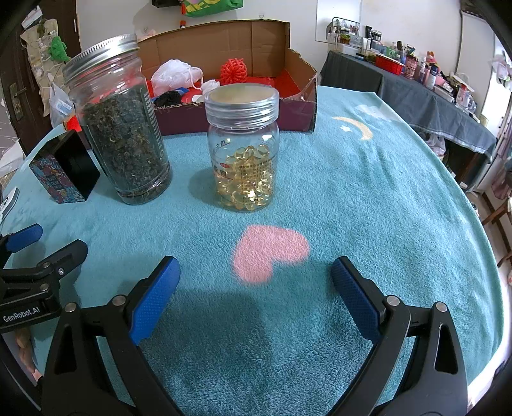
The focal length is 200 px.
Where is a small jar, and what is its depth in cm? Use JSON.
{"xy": [242, 113], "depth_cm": 8.6}
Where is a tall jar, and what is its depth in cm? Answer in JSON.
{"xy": [105, 81], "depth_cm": 7.3}
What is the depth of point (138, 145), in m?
0.116
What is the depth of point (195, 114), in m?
0.186
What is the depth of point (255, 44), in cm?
31.2
